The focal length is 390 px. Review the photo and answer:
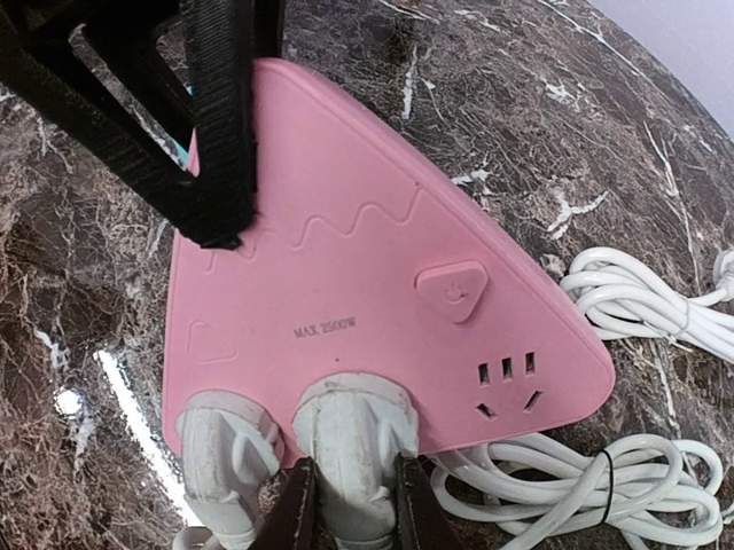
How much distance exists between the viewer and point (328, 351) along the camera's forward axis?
0.094 metres

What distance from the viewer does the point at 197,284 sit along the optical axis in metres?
0.090

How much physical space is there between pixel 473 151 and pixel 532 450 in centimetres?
16.8

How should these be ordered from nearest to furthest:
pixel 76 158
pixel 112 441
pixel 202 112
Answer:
pixel 202 112 < pixel 112 441 < pixel 76 158

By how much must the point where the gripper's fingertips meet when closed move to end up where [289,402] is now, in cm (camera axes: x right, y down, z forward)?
(-1.8, -1.8, 0.8)

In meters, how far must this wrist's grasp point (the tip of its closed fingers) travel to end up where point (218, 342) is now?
0.050

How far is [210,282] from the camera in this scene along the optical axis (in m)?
0.089

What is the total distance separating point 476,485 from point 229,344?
0.100 m

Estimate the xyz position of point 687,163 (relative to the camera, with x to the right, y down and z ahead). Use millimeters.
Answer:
(294, -100, 253)

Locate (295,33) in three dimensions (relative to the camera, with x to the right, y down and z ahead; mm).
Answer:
(-46, -182, 255)

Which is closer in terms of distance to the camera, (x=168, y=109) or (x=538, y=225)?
(x=168, y=109)

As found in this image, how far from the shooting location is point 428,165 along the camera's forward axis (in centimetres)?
8.2

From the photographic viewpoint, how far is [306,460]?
8.7cm

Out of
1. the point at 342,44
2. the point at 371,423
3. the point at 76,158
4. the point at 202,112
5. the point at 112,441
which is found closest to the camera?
the point at 202,112

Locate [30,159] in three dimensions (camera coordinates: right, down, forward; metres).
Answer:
(-0.221, -0.079, 0.195)

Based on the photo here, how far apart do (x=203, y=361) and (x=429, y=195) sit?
71 millimetres

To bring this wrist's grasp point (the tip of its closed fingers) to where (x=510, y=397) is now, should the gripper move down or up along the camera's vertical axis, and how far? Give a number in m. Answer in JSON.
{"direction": "up", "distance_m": 0.019}

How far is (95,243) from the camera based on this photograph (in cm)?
17.7

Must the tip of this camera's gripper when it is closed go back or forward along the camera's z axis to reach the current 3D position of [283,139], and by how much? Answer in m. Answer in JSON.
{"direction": "back", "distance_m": 0.018}

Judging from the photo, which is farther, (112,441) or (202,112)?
(112,441)

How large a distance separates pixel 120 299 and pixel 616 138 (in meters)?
0.348

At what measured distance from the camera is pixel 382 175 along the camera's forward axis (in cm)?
7.8

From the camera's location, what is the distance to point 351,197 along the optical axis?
80 mm

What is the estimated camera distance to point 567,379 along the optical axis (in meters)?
0.094

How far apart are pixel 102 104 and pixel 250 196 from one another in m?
0.038

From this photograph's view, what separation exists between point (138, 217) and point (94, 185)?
0.143ft
